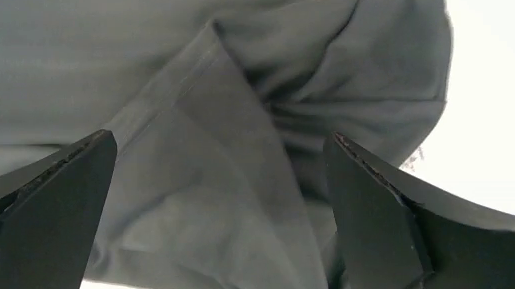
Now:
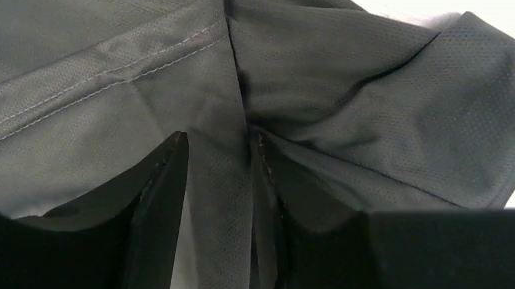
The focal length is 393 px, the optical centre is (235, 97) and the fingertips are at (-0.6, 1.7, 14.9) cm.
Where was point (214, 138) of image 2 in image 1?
[245, 121]
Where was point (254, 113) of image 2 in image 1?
[263, 94]
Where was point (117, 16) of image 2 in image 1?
[144, 66]
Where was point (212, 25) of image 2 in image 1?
[212, 46]
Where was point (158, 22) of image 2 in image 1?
[176, 58]
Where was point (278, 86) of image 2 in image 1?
[272, 69]
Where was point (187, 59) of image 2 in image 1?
[205, 76]
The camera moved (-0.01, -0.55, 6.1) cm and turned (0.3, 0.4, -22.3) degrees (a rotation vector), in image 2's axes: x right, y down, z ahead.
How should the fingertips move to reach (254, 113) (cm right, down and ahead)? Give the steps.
In image 1: (263, 94)
Lens distortion: small
With the camera's turn undone = (263, 94) rotated by (-0.3, -0.4, 22.3) degrees = (259, 106)
Shift in y = 106 − 113 = -7 px, too small to triangulate
Estimated depth ≈ 14.3 cm
Right of the camera = (x − centre x) × depth / focal length = (254 − 235) × 14.3 / 393 = 0.7 cm
Down from the camera = (y − centre y) × depth / focal length = (113 − 97) × 14.3 / 393 = 0.6 cm
From the fingertips = (right, down, depth) − fingertips = (0.7, 0.6, 14.3) − (-0.6, 1.7, 14.9) = (1.3, -1.1, -0.6) cm
Between the fingers? maybe
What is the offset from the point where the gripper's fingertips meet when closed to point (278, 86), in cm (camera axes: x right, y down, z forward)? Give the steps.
In image 1: (272, 69)
Lens distortion: small
With the camera's turn undone = (272, 69) rotated by (-0.3, -0.4, 22.3) degrees = (277, 87)
Shift in x = 277 − 278 = -1 px, too small to triangulate
Estimated depth ≈ 13.7 cm
Right of the camera = (x − centre x) × depth / focal length = (278 − 235) × 13.7 / 393 = 1.5 cm
Down from the camera = (y − centre y) × depth / focal length = (86 − 97) × 13.7 / 393 = -0.4 cm
From the fingertips = (right, down, depth) − fingertips = (1.5, -0.4, 13.7) − (-0.6, 1.7, 14.9) = (2.1, -2.1, -1.2) cm
Between the fingers? no
